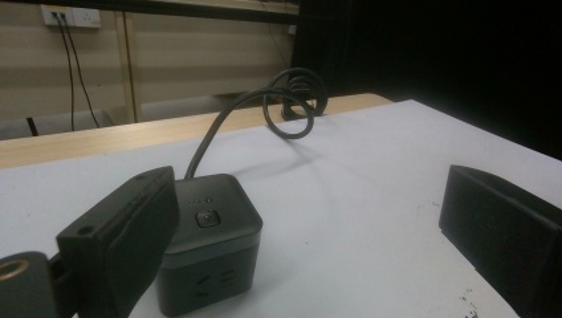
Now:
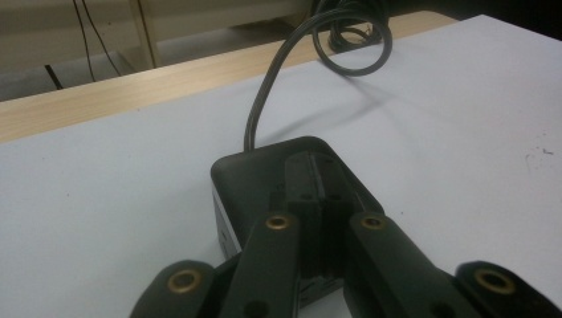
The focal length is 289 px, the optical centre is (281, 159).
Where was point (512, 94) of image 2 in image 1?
[419, 160]
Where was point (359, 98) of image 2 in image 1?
[293, 156]
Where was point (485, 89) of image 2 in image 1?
[399, 155]
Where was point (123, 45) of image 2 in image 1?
[109, 104]
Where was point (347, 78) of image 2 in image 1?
[287, 141]
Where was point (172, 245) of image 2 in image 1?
hidden
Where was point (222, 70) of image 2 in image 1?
[185, 129]
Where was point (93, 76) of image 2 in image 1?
[73, 128]
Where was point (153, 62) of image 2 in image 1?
[135, 121]
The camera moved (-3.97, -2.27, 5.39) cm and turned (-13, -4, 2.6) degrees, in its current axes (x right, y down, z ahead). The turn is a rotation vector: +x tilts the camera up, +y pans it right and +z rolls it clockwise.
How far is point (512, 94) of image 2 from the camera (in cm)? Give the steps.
Match in image 1: (419, 160)
Lens distortion: small
Corrected for the turn = (419, 160) rotated by (13, 4, -2.6) degrees = (448, 85)
Parallax in x = 448 − 512 = -64 px
Pixels from centre = 448 − 281 = 167 px
Depth = (focal length × move right − pixels from centre × move ahead) / parallax = (289 × (-3.97) − 167 × 5.39) / (-64) = (-1147.33 − 900.13) / (-64) = -2047.46 / (-64) = 32.0 cm
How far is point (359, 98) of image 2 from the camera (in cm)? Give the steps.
Match in image 1: (293, 156)
Lens distortion: small
Corrected for the turn = (293, 156) rotated by (13, 4, -2.6) degrees = (312, 88)
Parallax in x = 312 − 359 = -47 px
Pixels from centre = 312 − 281 = 31 px
Depth = (focal length × move right − pixels from centre × move ahead) / parallax = (289 × (-3.97) − 31 × 5.39) / (-47) = (-1147.33 − 167.09) / (-47) = -1314.42 / (-47) = 28.0 cm
